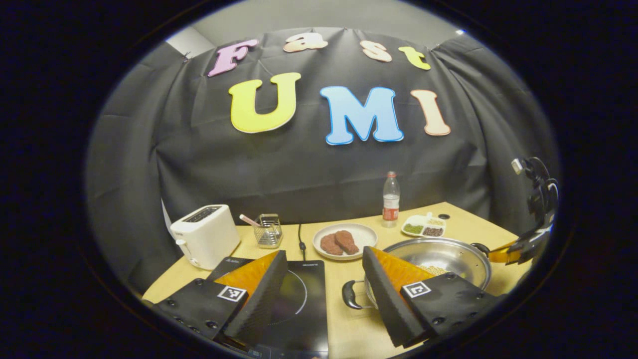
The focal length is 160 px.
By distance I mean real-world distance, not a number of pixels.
how far between the point at column 332, row 182 and the point at column 340, row 204 -> 4.9 in
Depth check: which is nearer the camera, the point at column 393, row 219 or the point at column 401, row 142? -> the point at column 393, row 219
What's the z-distance of the point at column 208, row 193 from the camera? -> 25.8 in
How far is the point at column 401, row 142 located from the point at column 377, row 161? -> 6.5 in
How far away does the point at column 340, row 204 sit from the point where this was shot? -> 28.4 in
how far is the point at column 393, row 219 from the point at column 262, row 98 in real life -> 32.1 in
Depth estimate for the point at column 262, row 98, please. -> 24.2 in
Estimate depth: the point at column 377, row 161. -> 26.6 in
